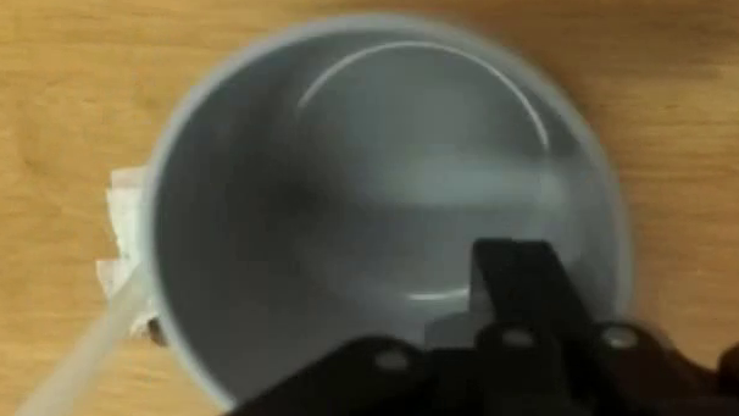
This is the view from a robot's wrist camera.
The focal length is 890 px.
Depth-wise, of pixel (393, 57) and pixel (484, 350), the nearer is pixel (484, 350).
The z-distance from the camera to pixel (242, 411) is 10.9 centimetres.
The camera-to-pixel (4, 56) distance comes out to 22.9 centimetres.
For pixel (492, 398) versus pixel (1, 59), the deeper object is pixel (1, 59).
